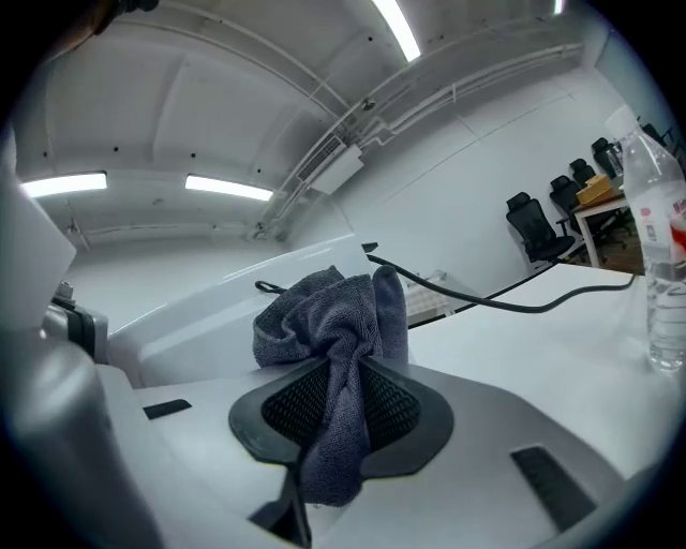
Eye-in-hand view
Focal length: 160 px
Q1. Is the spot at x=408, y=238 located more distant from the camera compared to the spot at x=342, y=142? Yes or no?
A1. yes

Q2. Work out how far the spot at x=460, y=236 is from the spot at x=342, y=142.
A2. Somewhere around 2.08m.

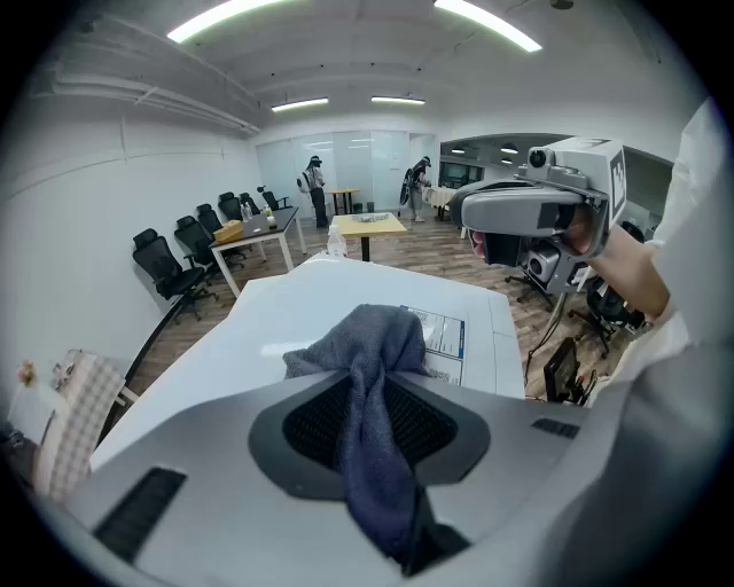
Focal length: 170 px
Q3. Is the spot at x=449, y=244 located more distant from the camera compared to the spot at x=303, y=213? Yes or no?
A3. no

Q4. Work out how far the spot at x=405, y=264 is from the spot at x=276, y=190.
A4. Somewhere around 4.32m.

